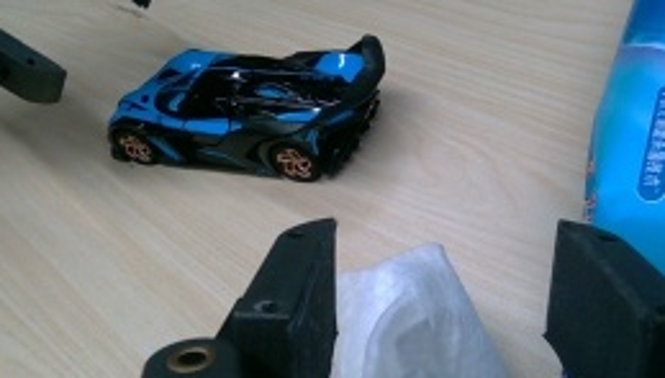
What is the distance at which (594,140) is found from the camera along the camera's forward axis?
0.153 meters

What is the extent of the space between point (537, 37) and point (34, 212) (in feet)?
0.880

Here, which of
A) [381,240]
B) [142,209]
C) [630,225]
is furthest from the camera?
[142,209]

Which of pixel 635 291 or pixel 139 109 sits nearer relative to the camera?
pixel 635 291

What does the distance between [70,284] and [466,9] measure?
25.2 cm

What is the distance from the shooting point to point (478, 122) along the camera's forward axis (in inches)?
9.94

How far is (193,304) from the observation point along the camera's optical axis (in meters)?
0.218

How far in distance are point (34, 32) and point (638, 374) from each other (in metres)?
0.491

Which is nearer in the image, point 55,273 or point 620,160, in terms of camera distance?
point 620,160

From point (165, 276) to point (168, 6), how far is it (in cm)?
26.7

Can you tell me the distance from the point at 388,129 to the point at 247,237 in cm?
8.3

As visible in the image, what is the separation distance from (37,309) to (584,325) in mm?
223

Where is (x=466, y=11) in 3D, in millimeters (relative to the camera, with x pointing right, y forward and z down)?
(79, 326, -103)

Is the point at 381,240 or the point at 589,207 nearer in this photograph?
the point at 589,207

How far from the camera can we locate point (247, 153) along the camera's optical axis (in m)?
0.254

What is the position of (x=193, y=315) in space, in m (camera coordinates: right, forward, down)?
(-0.051, 0.213, 0.047)

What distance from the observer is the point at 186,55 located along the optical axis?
311mm

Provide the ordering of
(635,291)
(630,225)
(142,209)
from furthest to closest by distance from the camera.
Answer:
(142,209)
(630,225)
(635,291)

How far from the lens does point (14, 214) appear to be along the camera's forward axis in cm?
28.8

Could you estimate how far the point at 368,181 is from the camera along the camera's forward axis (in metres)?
0.243

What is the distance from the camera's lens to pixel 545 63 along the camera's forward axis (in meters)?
0.272

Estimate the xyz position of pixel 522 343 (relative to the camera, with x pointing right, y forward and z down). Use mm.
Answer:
(61, 170, 49)

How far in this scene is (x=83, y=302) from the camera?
233 mm
